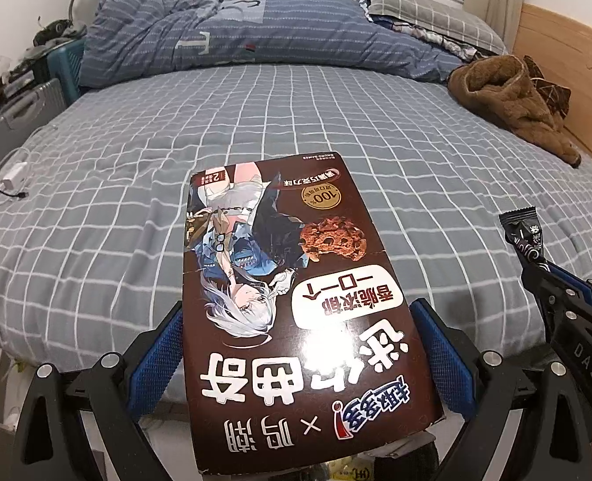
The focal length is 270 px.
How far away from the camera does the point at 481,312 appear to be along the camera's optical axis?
0.211 metres

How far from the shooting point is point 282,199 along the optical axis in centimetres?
13.0

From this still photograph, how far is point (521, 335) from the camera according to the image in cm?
21.6

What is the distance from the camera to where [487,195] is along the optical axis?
33.5cm

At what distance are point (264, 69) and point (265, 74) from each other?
0.075 m

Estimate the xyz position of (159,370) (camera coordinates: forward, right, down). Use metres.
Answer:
(0.076, -0.046, 0.044)

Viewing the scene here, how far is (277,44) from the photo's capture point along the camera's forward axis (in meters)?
0.723

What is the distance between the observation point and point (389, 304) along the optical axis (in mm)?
98

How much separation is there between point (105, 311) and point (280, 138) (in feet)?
1.102

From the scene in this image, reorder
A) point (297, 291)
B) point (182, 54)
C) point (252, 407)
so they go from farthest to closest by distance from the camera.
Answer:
point (182, 54), point (297, 291), point (252, 407)

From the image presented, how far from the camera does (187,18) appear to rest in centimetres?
67.2

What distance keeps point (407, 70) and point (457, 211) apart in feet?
2.555

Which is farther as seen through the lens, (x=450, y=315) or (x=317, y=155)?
(x=450, y=315)

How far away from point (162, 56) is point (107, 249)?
84.9 centimetres

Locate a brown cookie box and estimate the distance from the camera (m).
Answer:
[285, 299], 0.100 m

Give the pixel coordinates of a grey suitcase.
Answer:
[7, 118]

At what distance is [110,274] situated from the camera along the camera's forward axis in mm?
220

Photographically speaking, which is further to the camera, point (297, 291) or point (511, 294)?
point (511, 294)

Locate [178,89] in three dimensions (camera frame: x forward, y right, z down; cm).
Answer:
(62.2, -32.9, -41.7)
